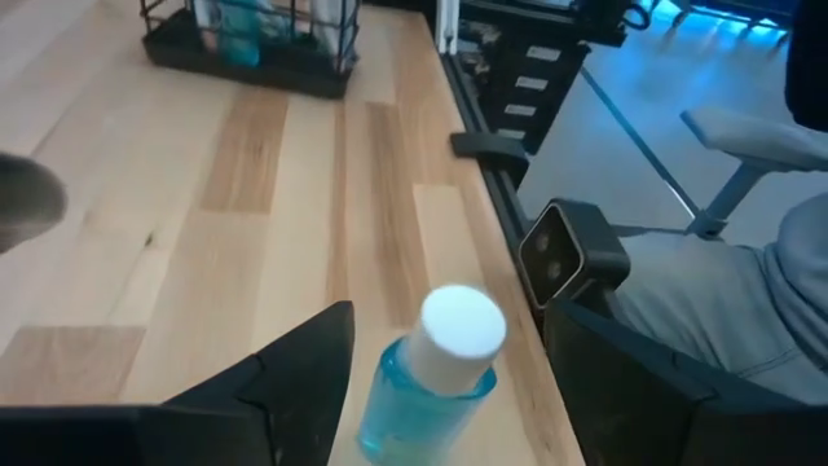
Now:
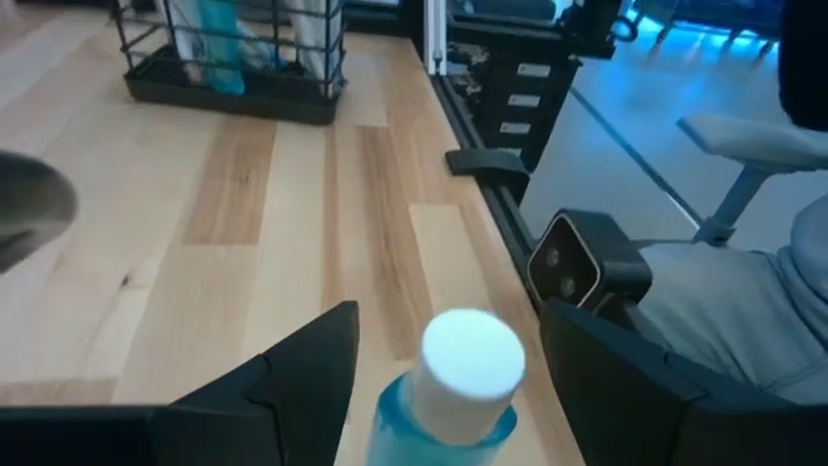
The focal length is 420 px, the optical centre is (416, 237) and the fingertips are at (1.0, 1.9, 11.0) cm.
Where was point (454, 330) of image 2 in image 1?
[449, 304]
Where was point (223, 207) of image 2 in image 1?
[237, 176]
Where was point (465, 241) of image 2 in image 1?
[463, 222]
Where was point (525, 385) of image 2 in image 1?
[507, 352]
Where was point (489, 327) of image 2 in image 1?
[479, 303]
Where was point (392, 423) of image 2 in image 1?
[391, 377]
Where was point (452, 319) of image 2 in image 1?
[447, 294]
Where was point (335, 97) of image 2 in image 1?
[347, 73]
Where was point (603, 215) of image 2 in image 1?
[592, 206]
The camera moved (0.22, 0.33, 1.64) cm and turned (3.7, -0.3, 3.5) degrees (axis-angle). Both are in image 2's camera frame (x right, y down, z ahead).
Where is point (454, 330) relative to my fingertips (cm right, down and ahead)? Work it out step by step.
Same point in image 1: (449, 304)
Lens distortion: small
Corrected for the turn = (449, 304) rotated by (-3.7, 0.3, -3.5) degrees = (457, 330)
Shift in x = 457 − 454 = 3 px, too small to triangulate
Depth ≈ 9.0 cm
Right of the camera = (x − centre x) × depth ÷ focal length = (454 − 416) × 9.0 ÷ 420 = 0.8 cm
Down from the camera = (y − centre y) × depth ÷ focal length = (330 − 237) × 9.0 ÷ 420 = 2.0 cm
From the fingertips = (right, down, depth) − fingertips = (0.8, 2.0, 9.0) − (1.0, 1.9, 11.0) = (-0.2, 0.1, -2.0) cm
Between the fingers? yes
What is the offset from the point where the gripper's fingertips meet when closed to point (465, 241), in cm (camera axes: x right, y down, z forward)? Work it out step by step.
Same point in image 1: (463, 222)
Lens distortion: small
Corrected for the turn = (463, 222) rotated by (-3.7, 0.3, -3.5) degrees = (465, 246)
Shift in y = 246 − 241 = 5 px, too small to triangulate
Depth ≈ 25.4 cm
Right of the camera = (x − centre x) × depth ÷ focal length = (465 − 416) × 25.4 ÷ 420 = 3.0 cm
Down from the camera = (y − centre y) × depth ÷ focal length = (241 − 237) × 25.4 ÷ 420 = 0.2 cm
From the fingertips = (right, down, depth) − fingertips = (3.0, 0.2, 25.4) − (1.0, 1.9, 11.0) = (2.0, -1.7, 14.4) cm
Between the fingers? no
